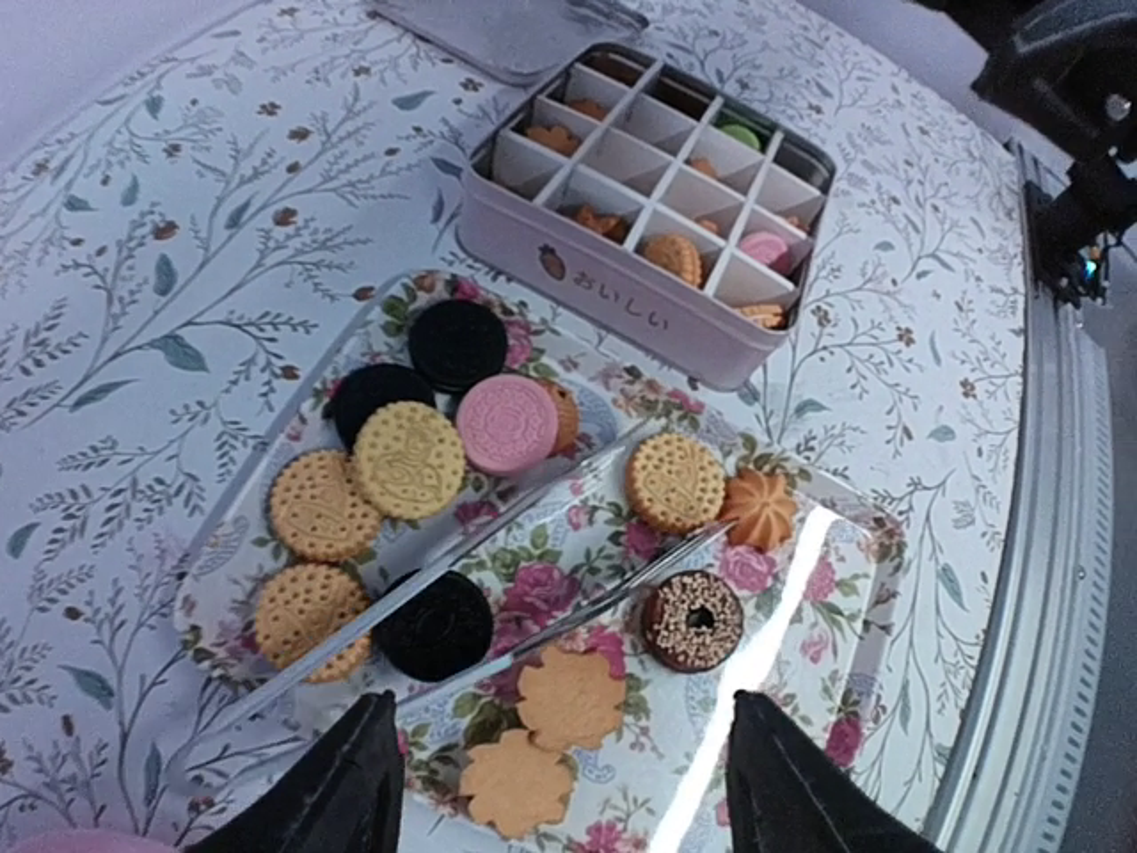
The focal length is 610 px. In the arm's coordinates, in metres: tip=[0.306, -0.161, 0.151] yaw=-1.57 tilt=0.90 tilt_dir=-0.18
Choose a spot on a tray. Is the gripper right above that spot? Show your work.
Tray: pixel (807, 594)
Spot straight below the gripper: (486, 700)
Offset right in the picture ≈ 0.154 m
Offset up in the picture ≈ 0.044 m
Picture right, in the arm's axes = (cos(yaw), sin(yaw)) = (cos(-1.57), sin(-1.57)) = (0.001, -1.000)
Picture up, in the arm's axes = (-sin(yaw), cos(yaw)) = (1.000, 0.001)
Move = offset right · picture right + offset up · picture up = 0.154 · (0.001, -1.000) + 0.044 · (1.000, 0.001) = (0.044, -0.154) m
New position = tip + move = (0.306, -0.161) + (0.044, -0.154) = (0.350, -0.315) m
Length of the move = √(0.044² + (-0.154)²) = 0.160 m
Lined up (within 0.02 m)? 0.160 ≥ 0.02, so no
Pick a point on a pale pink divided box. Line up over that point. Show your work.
Pale pink divided box: pixel (629, 169)
Spot straight below the gripper: (486, 700)
Offset right in the picture ≈ 0.063 m
Offset up in the picture ≈ 0.269 m
Picture right, in the arm's axes = (cos(yaw), sin(yaw)) = (cos(-1.57), sin(-1.57)) = (0.001, -1.000)
Picture up, in the arm's axes = (-sin(yaw), cos(yaw)) = (1.000, 0.001)
Move = offset right · picture right + offset up · picture up = 0.063 · (0.001, -1.000) + 0.269 · (1.000, 0.001) = (0.269, -0.063) m
New position = tip + move = (0.306, -0.161) + (0.269, -0.063) = (0.575, -0.224) m
Length of the move = √(0.269² + (-0.063)²) = 0.276 m
Lined up before moving (within 0.02 m)? 0.276 ≥ 0.02, so no
